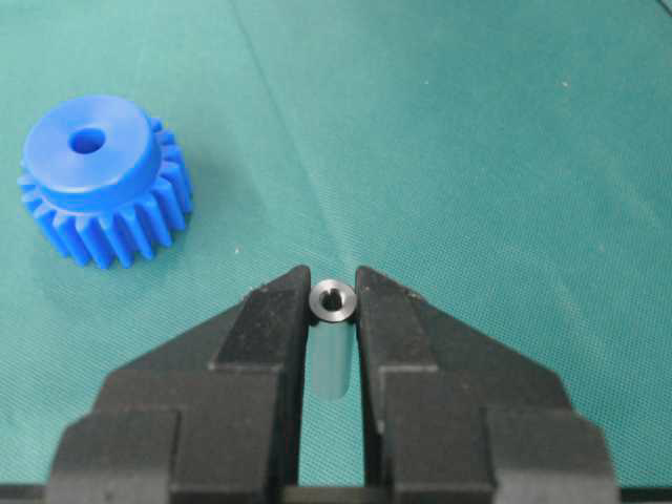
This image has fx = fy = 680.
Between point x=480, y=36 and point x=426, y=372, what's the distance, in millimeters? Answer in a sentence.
It's about 294mm.

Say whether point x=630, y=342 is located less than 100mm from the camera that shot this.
no

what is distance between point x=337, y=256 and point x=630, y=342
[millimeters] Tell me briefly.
Just about 119mm.

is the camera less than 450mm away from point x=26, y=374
yes

